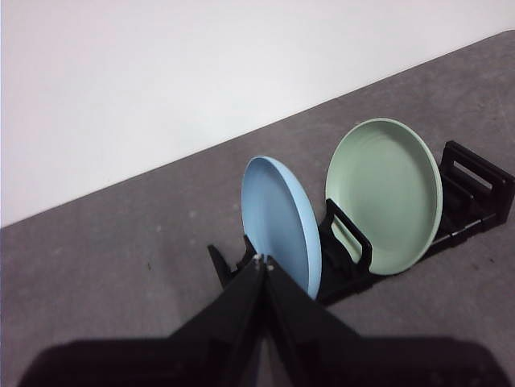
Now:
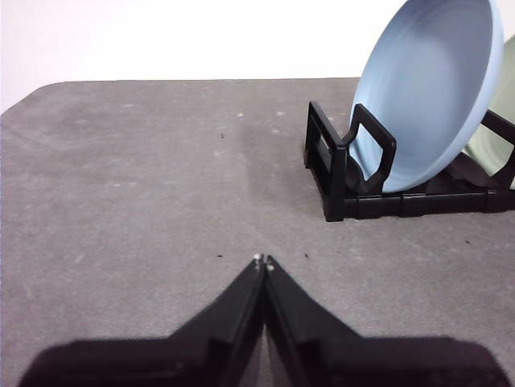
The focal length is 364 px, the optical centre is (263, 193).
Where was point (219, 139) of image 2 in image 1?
[147, 273]
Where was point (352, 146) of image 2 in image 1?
hidden
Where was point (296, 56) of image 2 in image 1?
[190, 134]
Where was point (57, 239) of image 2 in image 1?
out of view
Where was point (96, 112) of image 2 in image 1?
[33, 272]
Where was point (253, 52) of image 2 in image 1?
[150, 145]
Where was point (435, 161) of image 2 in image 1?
hidden
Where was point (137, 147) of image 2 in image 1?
[81, 309]
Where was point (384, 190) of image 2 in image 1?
hidden
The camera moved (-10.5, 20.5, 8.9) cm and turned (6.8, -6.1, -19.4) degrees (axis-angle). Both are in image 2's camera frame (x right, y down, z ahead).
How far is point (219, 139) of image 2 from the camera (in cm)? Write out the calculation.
Match in image 1: (147, 273)
Lens distortion: small
Corrected for the turn = (147, 273) rotated by (-6.8, 6.1, 19.4) degrees = (158, 278)
Parallax in y = 278 - 139 = 139 px
Pixels from centre = 278 - 193 = 85 px
Depth = (focal length · move down - pixels from centre · move ahead) / parallax = (364 · 20.5 - 85 · 8.9) / 139 = (7462 - 756.5) / 139 = 6705.5 / 139 = 48.2 cm
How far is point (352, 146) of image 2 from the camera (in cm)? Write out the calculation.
Match in image 1: hidden, so can't triangulate
Estimated depth ≈ 42.4 cm
